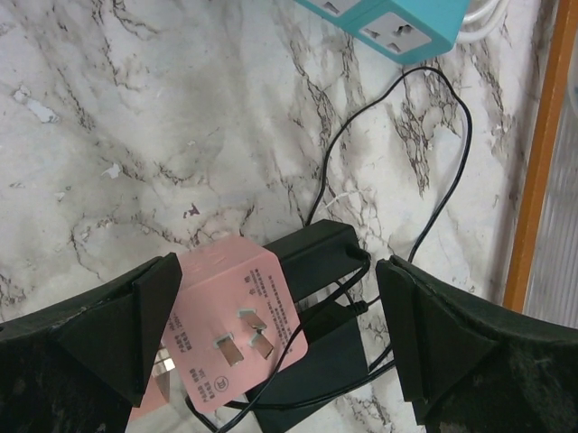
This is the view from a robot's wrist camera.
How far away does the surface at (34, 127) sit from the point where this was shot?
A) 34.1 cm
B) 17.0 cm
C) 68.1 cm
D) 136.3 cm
B) 17.0 cm
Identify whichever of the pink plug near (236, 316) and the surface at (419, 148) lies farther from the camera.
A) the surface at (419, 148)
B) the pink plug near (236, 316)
A) the surface at (419, 148)
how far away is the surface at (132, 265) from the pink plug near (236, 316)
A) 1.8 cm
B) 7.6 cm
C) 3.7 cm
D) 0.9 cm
B) 7.6 cm
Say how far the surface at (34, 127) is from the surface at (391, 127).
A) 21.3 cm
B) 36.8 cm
A) 21.3 cm
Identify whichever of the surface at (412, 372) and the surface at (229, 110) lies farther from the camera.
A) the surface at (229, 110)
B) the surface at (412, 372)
A) the surface at (229, 110)
